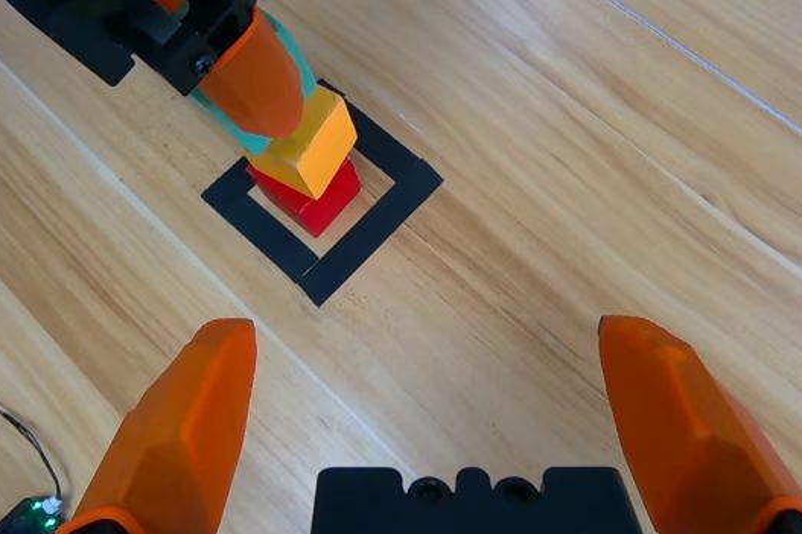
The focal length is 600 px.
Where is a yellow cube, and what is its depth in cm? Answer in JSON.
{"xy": [305, 162], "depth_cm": 27.1}
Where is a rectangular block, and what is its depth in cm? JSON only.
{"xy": [315, 215], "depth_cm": 32.5}
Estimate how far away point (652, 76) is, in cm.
34.7
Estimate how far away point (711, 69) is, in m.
0.345
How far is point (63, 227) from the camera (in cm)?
35.8
